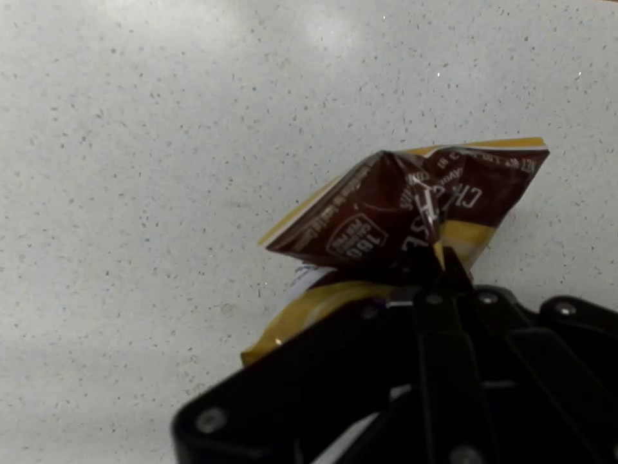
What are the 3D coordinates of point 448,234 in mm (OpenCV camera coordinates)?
(47, 1, 155)

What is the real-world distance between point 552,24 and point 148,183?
0.943 ft

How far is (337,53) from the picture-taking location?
0.302 m

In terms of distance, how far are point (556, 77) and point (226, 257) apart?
0.839ft

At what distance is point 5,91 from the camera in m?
0.303

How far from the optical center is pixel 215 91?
12.00 inches

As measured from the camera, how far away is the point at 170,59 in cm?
30.1

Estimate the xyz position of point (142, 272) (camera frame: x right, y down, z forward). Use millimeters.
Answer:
(-110, 27, 325)

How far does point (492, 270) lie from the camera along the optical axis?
32.9cm

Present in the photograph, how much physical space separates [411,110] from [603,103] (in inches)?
5.39

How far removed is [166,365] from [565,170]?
31.1 centimetres

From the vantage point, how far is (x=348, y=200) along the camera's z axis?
0.154 meters

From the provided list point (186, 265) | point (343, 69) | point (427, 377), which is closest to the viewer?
point (427, 377)

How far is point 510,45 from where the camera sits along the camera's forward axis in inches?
11.91

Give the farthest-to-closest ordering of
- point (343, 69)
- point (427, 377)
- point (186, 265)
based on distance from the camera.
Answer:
point (186, 265)
point (343, 69)
point (427, 377)

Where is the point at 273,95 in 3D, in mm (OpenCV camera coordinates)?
(-23, -88, 306)

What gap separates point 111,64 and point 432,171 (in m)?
0.234

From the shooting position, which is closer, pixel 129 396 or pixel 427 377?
pixel 427 377

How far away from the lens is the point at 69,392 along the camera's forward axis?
338mm

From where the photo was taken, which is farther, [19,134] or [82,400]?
[82,400]

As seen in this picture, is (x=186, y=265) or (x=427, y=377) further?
(x=186, y=265)

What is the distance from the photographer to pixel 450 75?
12.01 inches

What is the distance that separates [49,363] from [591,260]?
38.8 cm
